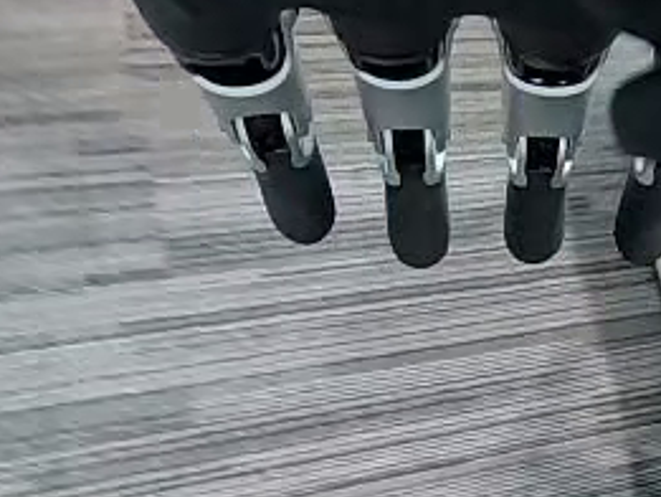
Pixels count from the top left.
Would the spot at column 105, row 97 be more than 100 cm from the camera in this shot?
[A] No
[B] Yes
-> A
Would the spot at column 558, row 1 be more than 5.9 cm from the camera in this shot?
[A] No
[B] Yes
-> B
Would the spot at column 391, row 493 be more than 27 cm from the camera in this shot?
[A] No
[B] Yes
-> B
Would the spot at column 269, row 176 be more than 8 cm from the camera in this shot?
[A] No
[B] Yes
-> B
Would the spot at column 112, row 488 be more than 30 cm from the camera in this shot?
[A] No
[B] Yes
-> B
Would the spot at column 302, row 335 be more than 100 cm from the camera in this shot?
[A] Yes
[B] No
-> B
